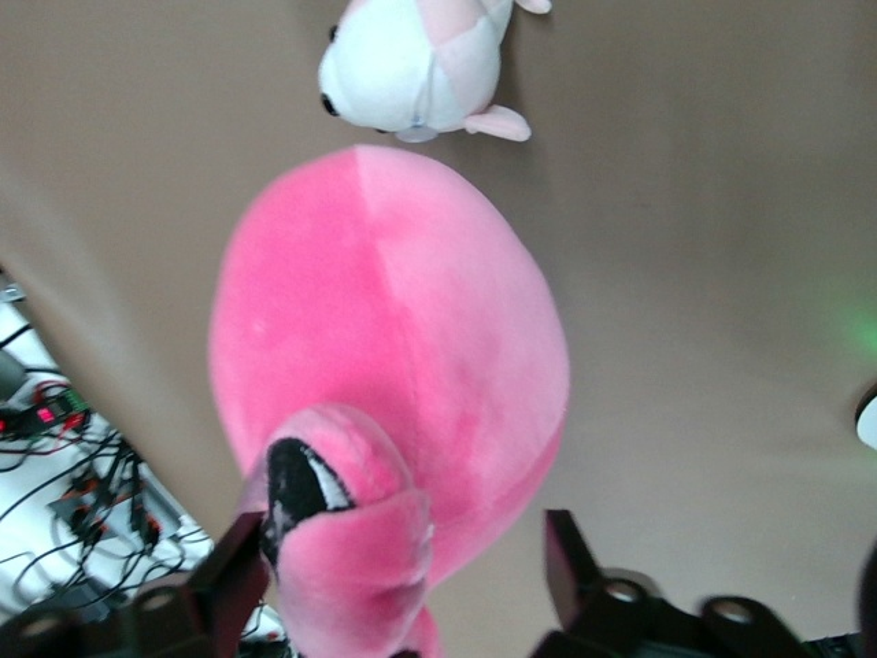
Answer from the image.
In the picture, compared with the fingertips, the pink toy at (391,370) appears higher.
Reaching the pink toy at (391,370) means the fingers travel 0.4 centimetres to the left, 4.9 centimetres up and 0.5 centimetres back.
